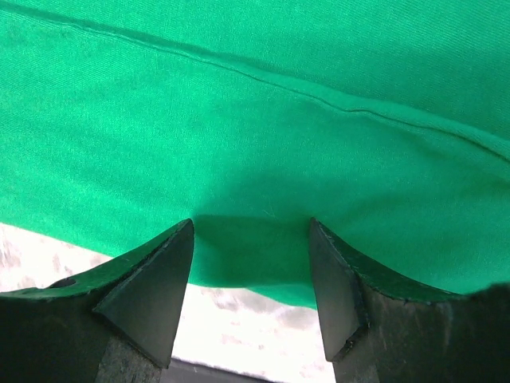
Question: How far are the gripper fingertips from the green cloth near column 249, row 117 in centimeters?
Answer: ~5.2 cm

